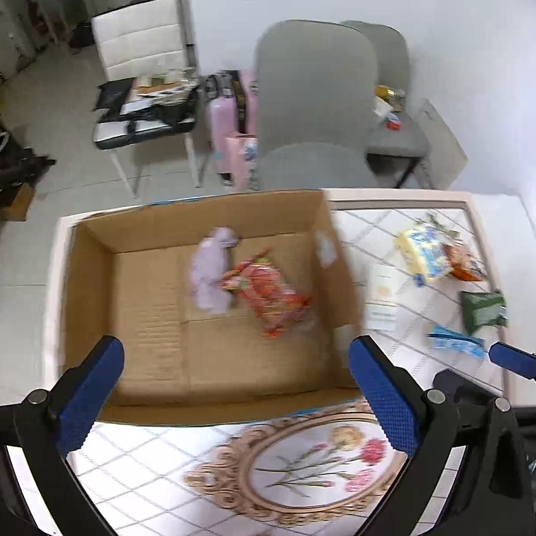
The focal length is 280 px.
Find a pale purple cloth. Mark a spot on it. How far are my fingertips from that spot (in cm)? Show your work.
Where the fingertips would meet: pixel (234, 328), depth: about 13.1 cm
Pale purple cloth: pixel (211, 268), depth: about 37.5 cm
Ahead = object depth - fingertip depth = 37.5 - 13.1 = 24.4 cm
Right of the fingertips: about -3.2 cm
Down from the fingertips: about -1.9 cm
Distance = sqrt(ahead^2 + right^2 + down^2) = sqrt(24.4^2 + (-3.2)^2 + (-1.9)^2) = 24.7 cm
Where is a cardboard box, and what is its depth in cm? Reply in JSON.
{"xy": [152, 310], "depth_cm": 39.0}
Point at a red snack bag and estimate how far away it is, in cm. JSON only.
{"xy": [268, 295], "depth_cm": 36.3}
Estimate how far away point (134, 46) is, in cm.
91.1
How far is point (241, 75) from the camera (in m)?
0.99
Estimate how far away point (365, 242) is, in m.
0.43
